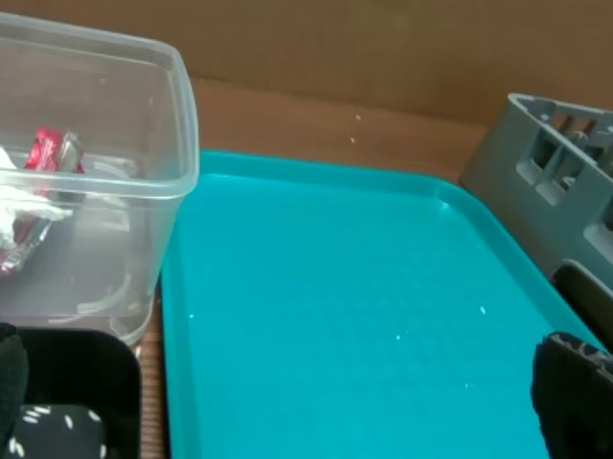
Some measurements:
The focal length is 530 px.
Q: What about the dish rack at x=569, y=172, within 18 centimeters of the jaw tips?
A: No
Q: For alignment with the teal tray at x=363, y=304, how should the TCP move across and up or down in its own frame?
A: Go 5.6 centimeters to the right and 17.1 centimeters down.
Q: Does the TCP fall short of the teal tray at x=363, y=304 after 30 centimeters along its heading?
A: No
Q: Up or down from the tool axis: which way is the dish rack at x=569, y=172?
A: In the tool frame, pointing straight at the dish rack at x=569, y=172 requires the gripper to move down.
